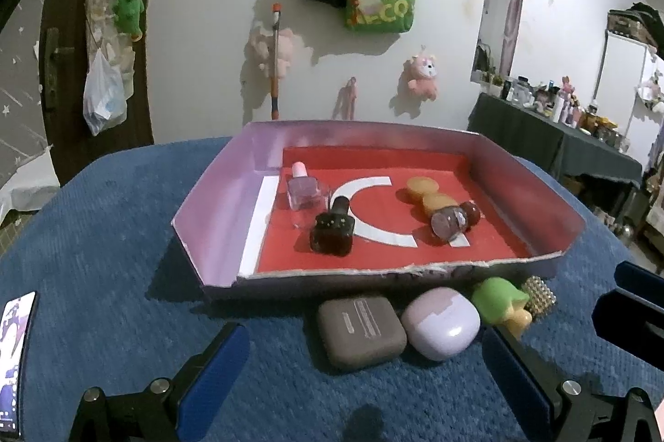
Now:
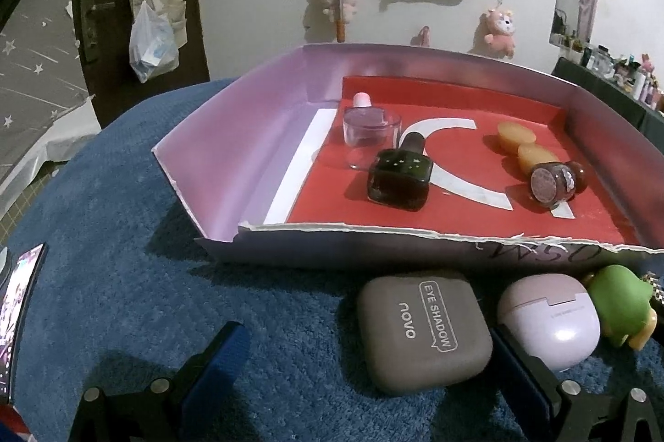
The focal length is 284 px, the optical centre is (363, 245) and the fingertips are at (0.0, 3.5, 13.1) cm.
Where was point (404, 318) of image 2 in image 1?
[346, 322]
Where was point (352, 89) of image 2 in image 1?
[291, 159]
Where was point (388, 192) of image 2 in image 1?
[324, 244]
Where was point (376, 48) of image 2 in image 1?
[308, 123]
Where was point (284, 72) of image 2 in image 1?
[238, 149]
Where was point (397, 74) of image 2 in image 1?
[326, 143]
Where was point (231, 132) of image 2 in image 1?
[210, 206]
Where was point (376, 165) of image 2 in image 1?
[314, 226]
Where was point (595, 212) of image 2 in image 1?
[489, 237]
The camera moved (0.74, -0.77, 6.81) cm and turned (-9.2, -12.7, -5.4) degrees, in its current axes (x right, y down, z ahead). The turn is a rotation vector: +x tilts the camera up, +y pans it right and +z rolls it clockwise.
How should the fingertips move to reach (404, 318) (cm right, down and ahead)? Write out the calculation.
In image 1: (346, 322)
Lens distortion: small
Without the rotation = (346, 322) rotated by (9.2, 12.7, 5.4) degrees = (404, 276)
Disparity in y = 276 − 318 = -42 px
Pixels from centre = 276 − 245 = 31 px
Depth = (focal length × move down − pixels from centre × move ahead) / disparity = (284 × (-0.77) − 31 × 6.81) / (-42) = (-218.68 − 211.11) / (-42) = -429.79 / (-42) = 10.2 cm
Right of the camera = (x − centre x) × depth / focal length = (404 − 363) × 10.2 / 284 = 1.5 cm
Down from the camera = (y − centre y) × depth / focal length = (318 − 245) × 10.2 / 284 = 2.6 cm
From the fingertips = (right, down, depth) − fingertips = (1.5, 2.6, 10.2) − (0.0, 3.5, 13.1) = (1.5, -0.9, -2.9) cm
Between the fingers? maybe
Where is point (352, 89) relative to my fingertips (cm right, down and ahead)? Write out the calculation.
In image 1: (291, 159)
Lens distortion: too large to triangulate
Depth by eye ≈ 26.0 cm
Right of the camera ≈ -1.1 cm
Down from the camera ≈ -16.1 cm
From the fingertips = (right, down, depth) − fingertips = (-1.1, -16.1, 26.0) − (0.0, 3.5, 13.1) = (-1.1, -19.6, 12.9) cm
Between the fingers? no
